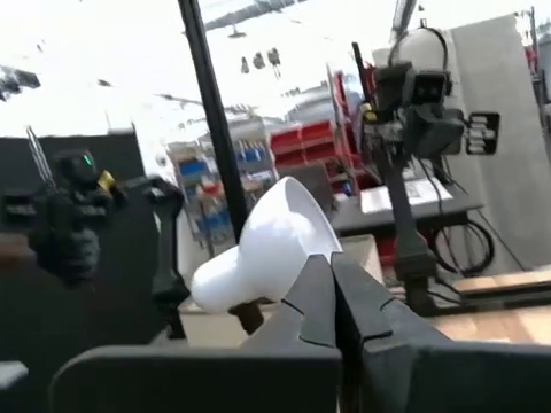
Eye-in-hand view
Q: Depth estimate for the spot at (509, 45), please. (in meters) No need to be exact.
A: 2.2
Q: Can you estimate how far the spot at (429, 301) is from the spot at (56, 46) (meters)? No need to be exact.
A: 3.8
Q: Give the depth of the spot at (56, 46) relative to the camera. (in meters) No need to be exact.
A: 3.4
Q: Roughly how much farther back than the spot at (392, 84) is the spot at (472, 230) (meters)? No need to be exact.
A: 1.0
